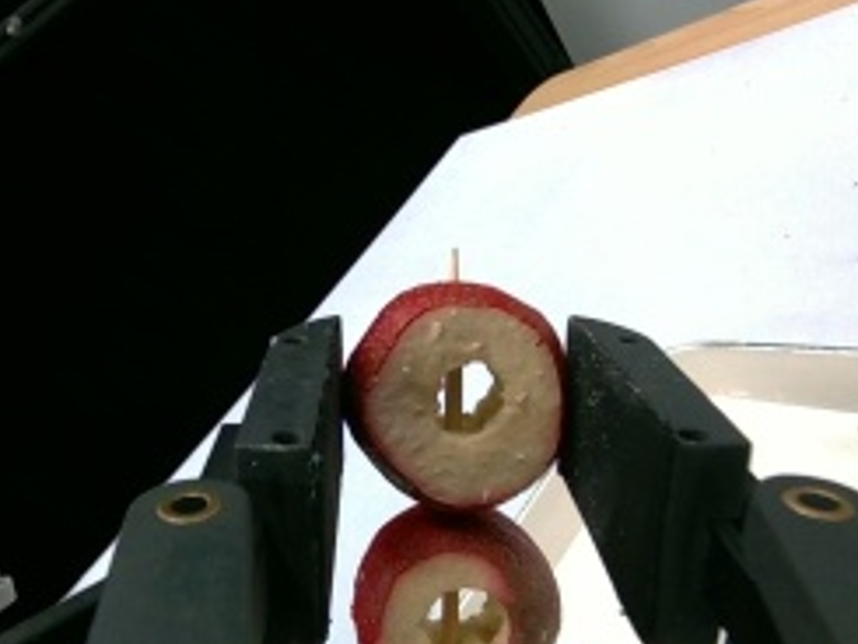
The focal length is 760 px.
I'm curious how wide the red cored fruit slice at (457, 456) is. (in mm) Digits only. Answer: 24
